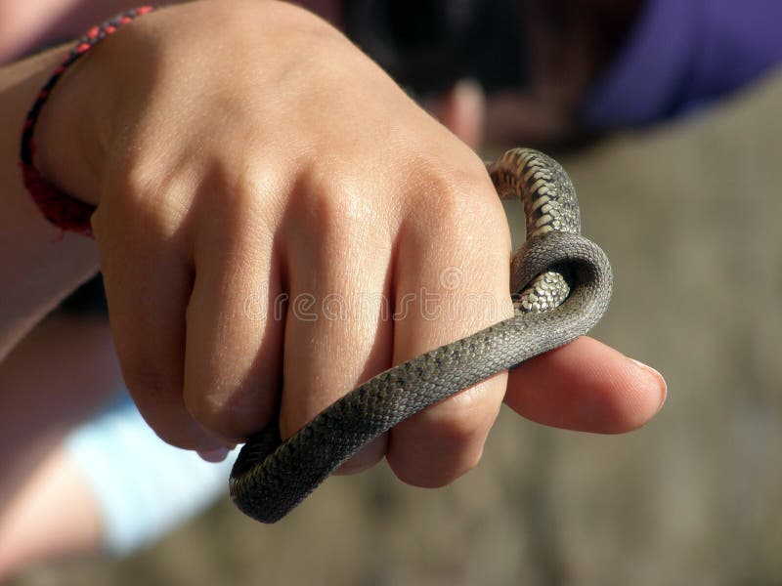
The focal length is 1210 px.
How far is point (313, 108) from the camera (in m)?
0.201
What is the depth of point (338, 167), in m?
0.195
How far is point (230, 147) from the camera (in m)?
0.197
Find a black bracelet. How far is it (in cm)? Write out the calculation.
Position in the image: (31, 176)
Edge pixels: (45, 217), (92, 27)
Size in the image = √((92 - 45)² + (217 - 27)²) = 196 px
Real size ≈ 3.8 cm
Depth = focal length · real size / size in the image = 1210 · 3.8 / 196 = 23.5 cm
